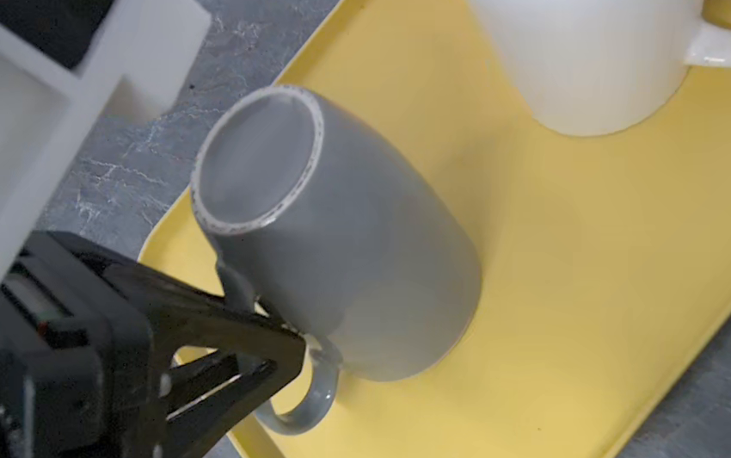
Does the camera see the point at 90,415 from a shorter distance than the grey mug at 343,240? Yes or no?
yes
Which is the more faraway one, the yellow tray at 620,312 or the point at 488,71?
the point at 488,71
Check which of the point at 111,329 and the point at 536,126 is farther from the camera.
the point at 536,126
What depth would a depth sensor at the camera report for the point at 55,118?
14cm
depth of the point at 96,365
13cm
